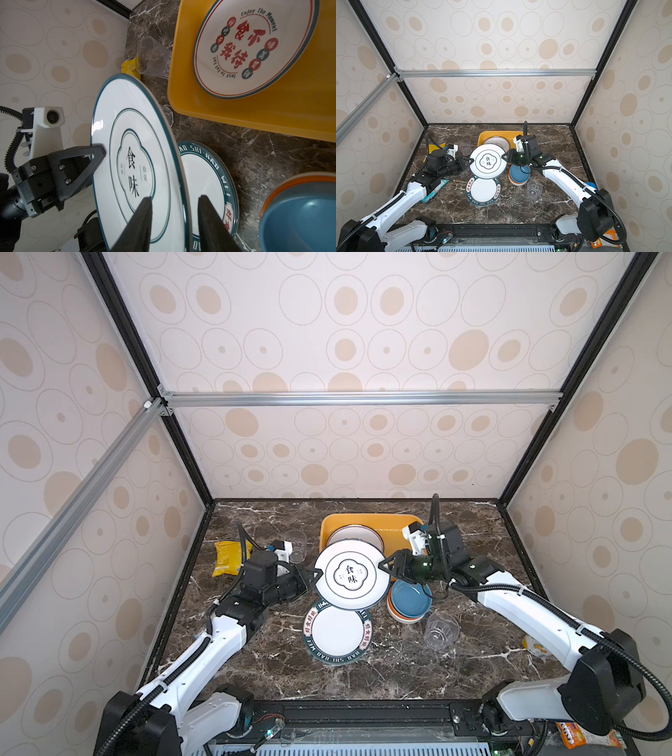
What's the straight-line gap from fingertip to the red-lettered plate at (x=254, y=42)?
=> About 10.3 inches from the red-lettered plate at (x=254, y=42).
